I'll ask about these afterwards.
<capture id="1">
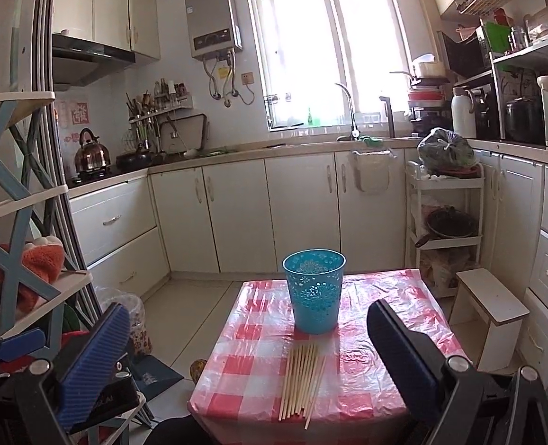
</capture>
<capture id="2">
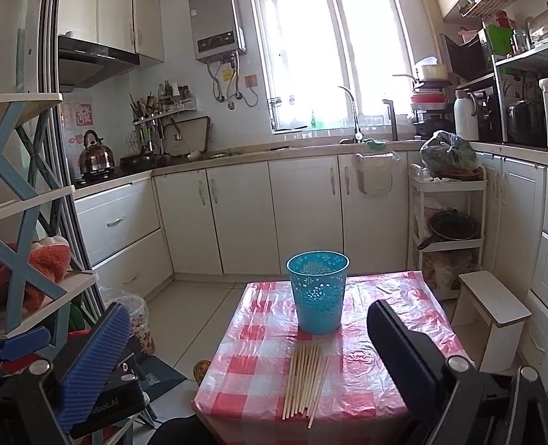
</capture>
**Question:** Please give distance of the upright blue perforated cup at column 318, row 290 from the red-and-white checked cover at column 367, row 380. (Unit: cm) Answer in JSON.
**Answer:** {"answer_cm": 21}

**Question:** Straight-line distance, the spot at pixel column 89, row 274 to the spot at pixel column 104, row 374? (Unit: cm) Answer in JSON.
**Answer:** {"answer_cm": 47}

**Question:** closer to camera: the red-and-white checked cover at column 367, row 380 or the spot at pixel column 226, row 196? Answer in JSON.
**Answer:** {"answer": "red-and-white checked cover at column 367, row 380"}

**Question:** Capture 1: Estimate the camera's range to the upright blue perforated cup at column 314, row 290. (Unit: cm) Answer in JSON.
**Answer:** {"answer_cm": 57}

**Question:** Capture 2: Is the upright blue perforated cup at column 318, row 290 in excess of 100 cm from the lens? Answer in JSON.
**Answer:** {"answer": false}

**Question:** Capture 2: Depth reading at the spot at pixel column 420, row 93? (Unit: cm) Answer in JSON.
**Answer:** {"answer_cm": 145}

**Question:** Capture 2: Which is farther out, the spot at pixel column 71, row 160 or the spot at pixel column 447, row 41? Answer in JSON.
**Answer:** {"answer": "spot at pixel column 71, row 160"}

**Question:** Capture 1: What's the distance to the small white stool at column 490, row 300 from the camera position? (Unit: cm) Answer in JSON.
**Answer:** {"answer_cm": 81}

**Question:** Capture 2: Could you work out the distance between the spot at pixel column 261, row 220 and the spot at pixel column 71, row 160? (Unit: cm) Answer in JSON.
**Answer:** {"answer_cm": 135}

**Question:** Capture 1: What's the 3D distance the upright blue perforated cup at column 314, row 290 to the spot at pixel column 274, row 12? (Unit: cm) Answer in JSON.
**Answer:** {"answer_cm": 216}

